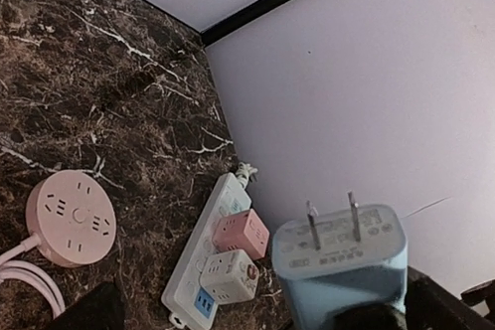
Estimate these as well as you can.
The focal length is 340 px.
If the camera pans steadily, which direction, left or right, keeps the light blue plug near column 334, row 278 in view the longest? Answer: Right
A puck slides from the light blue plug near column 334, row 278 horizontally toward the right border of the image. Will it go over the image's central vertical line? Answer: No
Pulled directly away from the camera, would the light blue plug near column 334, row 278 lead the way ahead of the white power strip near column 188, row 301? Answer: No
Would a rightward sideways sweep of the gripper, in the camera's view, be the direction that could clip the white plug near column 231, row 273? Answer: No
